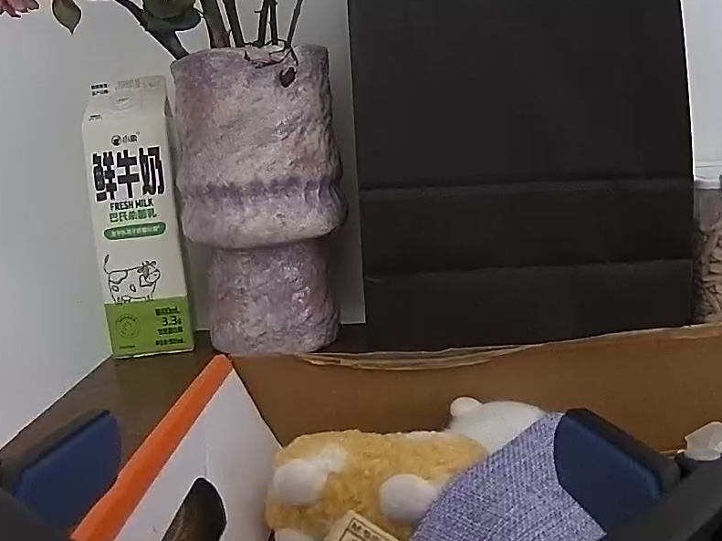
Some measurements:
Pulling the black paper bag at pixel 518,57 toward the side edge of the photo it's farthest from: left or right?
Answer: left
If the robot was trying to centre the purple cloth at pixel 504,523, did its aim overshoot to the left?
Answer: yes
